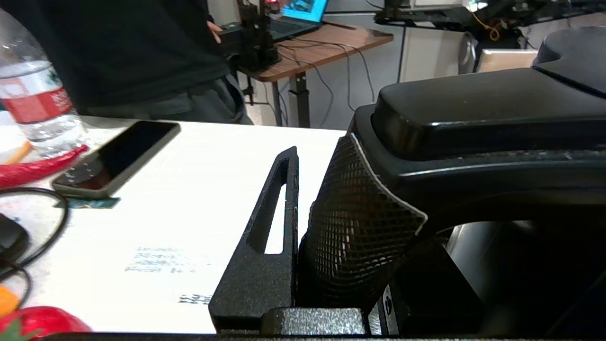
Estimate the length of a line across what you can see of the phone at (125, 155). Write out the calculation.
Real span: about 16.4 cm
Edge pixels: (70, 195), (172, 123)
Span in pixels = sqrt((172 - 70)^2 + (195 - 123)^2) = 125 px
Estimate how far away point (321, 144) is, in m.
0.42
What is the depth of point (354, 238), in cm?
6.0
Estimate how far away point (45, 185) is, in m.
0.36
